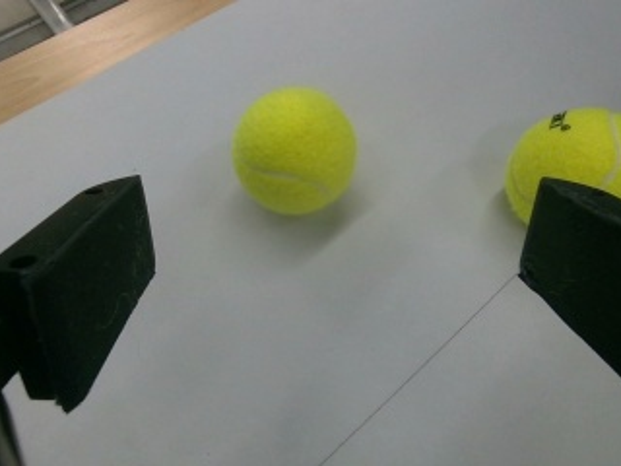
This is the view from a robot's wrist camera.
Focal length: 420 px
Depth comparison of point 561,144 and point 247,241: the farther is point 247,241.
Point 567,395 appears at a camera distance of 19.5 centimeters.
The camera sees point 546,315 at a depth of 21.4 centimeters.
